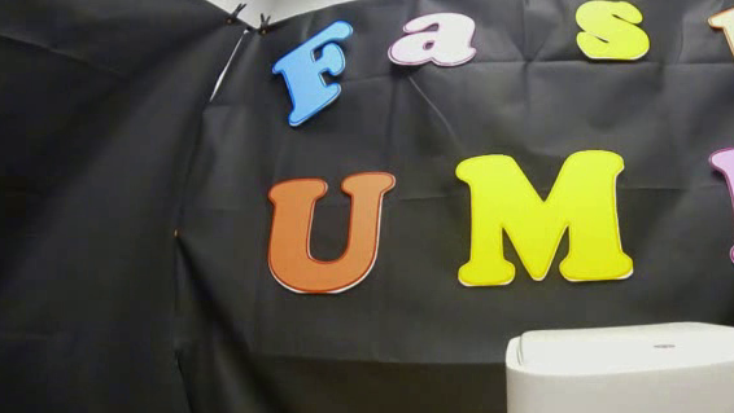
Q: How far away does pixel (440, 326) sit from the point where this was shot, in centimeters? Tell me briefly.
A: It's roughly 75.2 centimeters from the lens.
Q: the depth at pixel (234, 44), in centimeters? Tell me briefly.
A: That's 119.1 centimeters.
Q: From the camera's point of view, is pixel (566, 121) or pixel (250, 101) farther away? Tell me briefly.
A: Pixel (250, 101) is further.
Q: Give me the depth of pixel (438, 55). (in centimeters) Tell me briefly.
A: It's 95.6 centimeters away.
